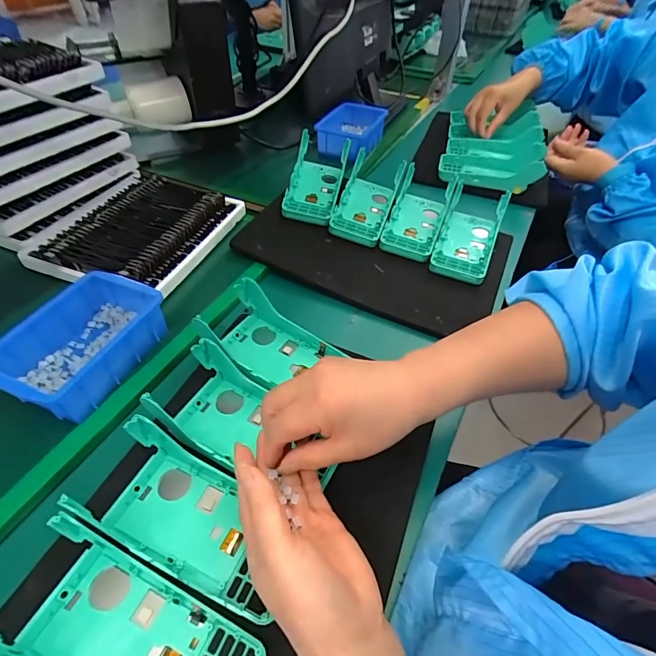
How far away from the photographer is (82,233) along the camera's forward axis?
1.704 feet

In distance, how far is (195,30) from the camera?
2.023ft

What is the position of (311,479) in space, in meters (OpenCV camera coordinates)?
(-0.013, 0.117, 0.306)

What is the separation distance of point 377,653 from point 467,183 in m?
0.669

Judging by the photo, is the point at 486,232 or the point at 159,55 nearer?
the point at 486,232

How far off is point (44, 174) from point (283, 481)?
0.539 metres

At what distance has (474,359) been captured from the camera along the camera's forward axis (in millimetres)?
292

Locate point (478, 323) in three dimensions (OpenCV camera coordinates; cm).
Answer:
(12.4, -0.4, 32.7)

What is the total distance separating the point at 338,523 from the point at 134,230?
0.447 m

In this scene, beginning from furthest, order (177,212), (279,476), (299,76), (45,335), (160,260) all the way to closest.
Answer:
(299,76), (177,212), (160,260), (45,335), (279,476)

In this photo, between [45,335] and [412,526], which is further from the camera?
[45,335]

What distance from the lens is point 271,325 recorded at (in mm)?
454

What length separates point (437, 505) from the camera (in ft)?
1.283

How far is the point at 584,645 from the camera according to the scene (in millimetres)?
138

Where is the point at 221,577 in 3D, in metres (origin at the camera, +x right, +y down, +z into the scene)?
(-0.078, 0.184, 0.290)

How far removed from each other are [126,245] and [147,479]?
0.302 m

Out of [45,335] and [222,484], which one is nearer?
[222,484]

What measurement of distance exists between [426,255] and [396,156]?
35.8cm

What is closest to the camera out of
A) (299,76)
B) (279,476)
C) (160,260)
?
(279,476)

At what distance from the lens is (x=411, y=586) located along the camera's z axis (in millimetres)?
337

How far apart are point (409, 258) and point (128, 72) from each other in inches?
24.95

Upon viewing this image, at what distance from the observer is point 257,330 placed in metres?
0.449

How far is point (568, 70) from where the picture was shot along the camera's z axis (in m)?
0.784
